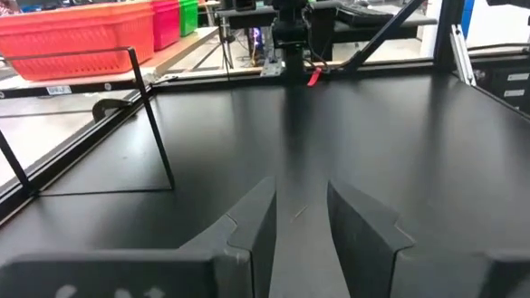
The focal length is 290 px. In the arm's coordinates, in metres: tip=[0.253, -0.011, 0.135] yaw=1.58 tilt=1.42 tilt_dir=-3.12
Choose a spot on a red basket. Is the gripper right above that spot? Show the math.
Red basket: pixel (111, 25)
Spot straight below the gripper: below the image
Offset right in the image ≈ -0.191 m
Offset up in the image ≈ 0.255 m
Image right, in the arm's axes = (cos(yaw), sin(yaw)) = (cos(1.58), sin(1.58)) = (-0.009, 1.000)
Image up, in the arm's axes = (-sin(yaw), cos(yaw)) = (-1.000, -0.009)
Move = offset right * image right + offset up * image up = -0.191 * (-0.009, 1.000) + 0.255 * (-1.000, -0.009) = (-0.253, -0.193) m
New position = tip + move = (0.253, -0.011) + (-0.253, -0.193) = (0.000, -0.204) m
Length of the move = sqrt((-0.253)^2 + (-0.193)^2) = 0.318 m
Lined up (within 0.02 m)? 0.318 >= 0.02, so no
